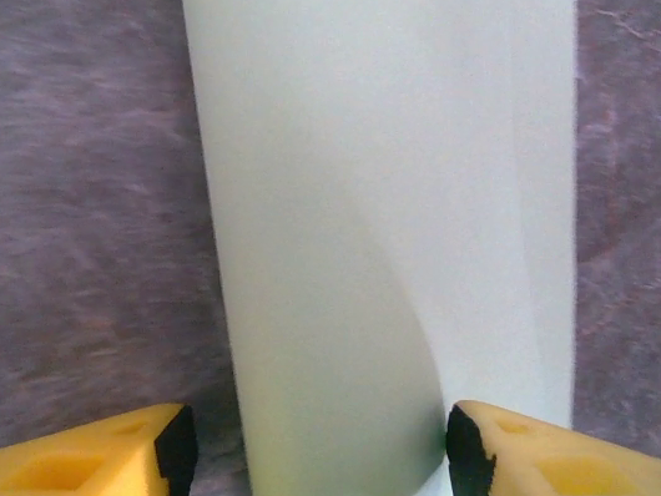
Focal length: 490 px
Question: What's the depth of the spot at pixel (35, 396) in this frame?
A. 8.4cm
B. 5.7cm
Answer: A

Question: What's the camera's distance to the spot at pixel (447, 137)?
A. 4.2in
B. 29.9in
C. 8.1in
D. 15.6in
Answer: A

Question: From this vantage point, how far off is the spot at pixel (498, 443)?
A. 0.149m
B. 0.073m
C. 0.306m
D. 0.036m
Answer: B

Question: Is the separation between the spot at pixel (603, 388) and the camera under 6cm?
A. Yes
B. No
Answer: B

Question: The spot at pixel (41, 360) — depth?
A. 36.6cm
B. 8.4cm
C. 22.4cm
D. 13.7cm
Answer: B

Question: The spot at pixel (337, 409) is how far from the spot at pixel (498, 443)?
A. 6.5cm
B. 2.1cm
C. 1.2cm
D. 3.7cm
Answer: D

